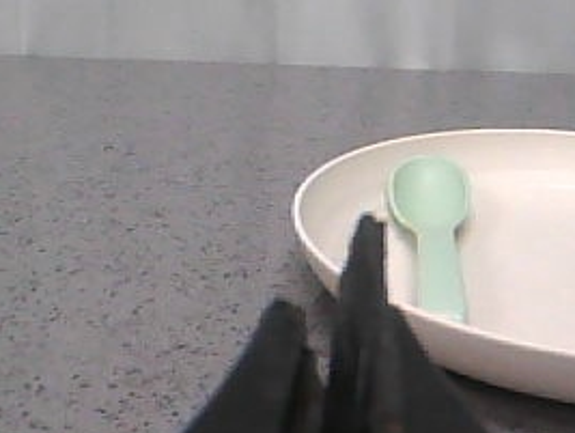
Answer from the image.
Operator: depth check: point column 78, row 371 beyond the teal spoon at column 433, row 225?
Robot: no
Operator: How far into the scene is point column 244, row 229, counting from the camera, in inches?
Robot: About 18.4 in from the camera.
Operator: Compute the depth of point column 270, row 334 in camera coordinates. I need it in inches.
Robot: Point column 270, row 334 sits about 4.6 in away.
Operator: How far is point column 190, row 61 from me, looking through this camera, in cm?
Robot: That's 76.9 cm.
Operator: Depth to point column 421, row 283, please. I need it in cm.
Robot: Looks like 38.4 cm.
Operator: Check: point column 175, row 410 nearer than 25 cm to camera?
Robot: no
